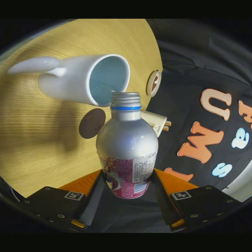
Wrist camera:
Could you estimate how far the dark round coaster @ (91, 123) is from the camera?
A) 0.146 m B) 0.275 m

B

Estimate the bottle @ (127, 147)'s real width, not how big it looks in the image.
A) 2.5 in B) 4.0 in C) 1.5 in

A

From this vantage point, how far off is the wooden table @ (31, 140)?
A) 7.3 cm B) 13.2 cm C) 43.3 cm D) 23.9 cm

B

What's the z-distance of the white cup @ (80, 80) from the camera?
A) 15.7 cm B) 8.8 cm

B

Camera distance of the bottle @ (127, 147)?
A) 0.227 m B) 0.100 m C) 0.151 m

B

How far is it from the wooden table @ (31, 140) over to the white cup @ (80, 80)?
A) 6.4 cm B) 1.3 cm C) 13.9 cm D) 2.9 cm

C

